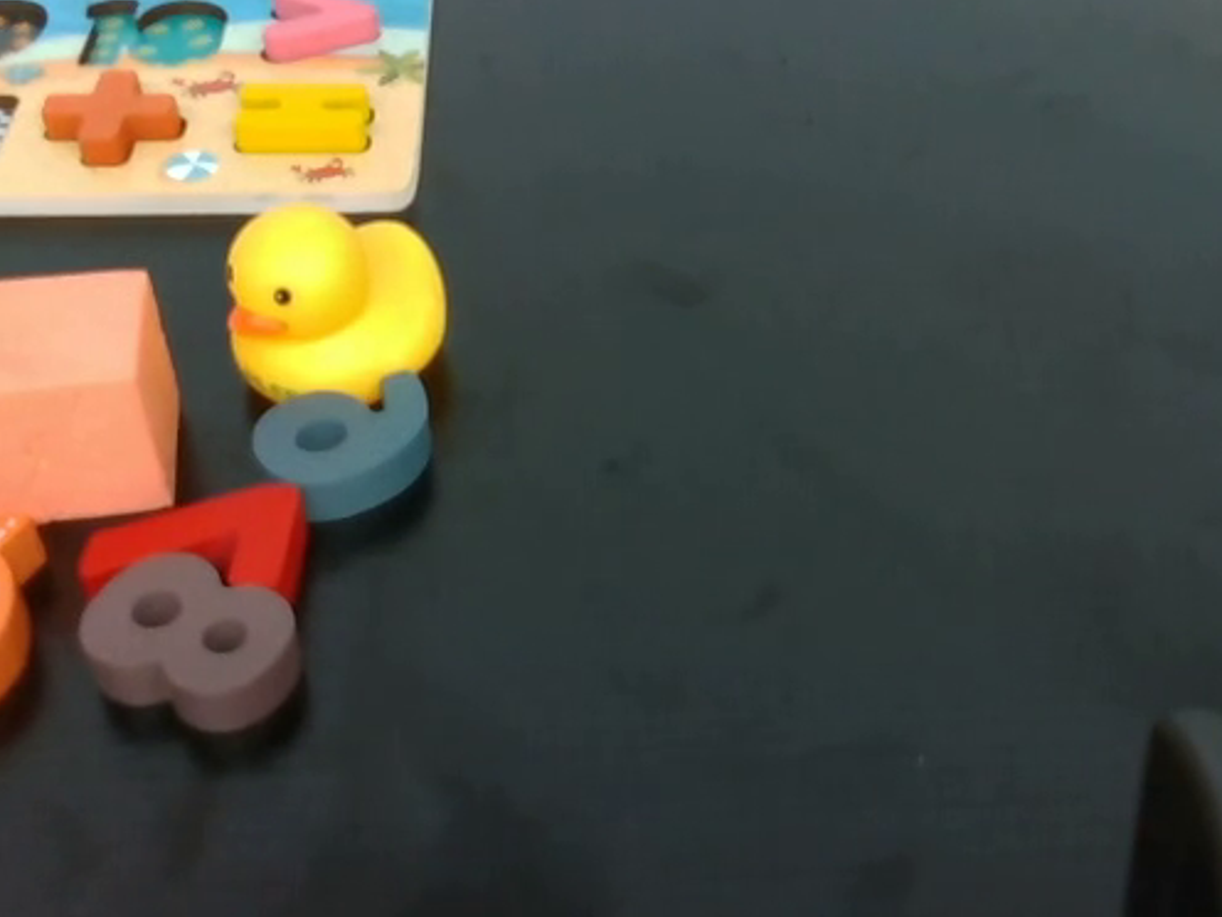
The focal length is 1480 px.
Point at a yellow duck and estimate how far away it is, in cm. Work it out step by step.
Location: (333, 304)
Edges: (235, 304), (444, 304)
Size in pixels = 444 - 235 = 209 px
Physical size: about 4.7 cm
Depth = focal length * physical size / size in pixels = 1480 * 4.7 / 209 = 33.3 cm
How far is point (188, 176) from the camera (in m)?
0.40
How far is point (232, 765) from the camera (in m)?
0.26
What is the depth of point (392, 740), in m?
0.26
